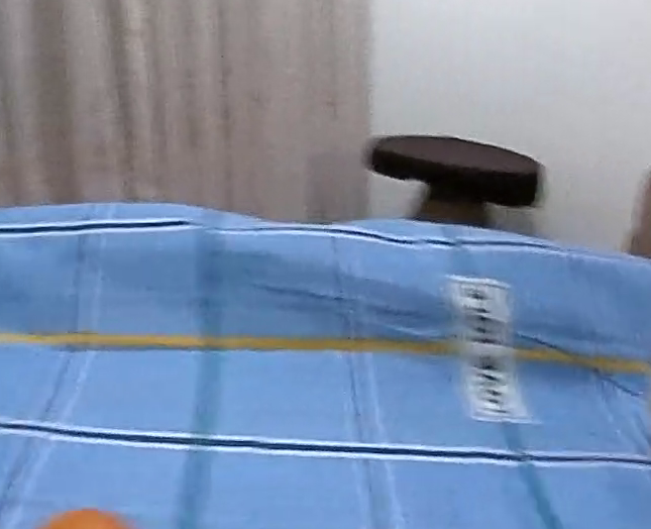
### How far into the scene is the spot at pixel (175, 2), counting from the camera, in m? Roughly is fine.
1.54

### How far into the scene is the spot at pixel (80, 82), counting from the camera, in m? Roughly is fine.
1.30

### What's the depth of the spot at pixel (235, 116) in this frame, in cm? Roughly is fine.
189

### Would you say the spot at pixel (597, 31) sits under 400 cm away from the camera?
Yes.

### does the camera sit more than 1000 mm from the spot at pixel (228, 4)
Yes.

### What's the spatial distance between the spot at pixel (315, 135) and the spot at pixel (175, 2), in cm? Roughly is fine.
86

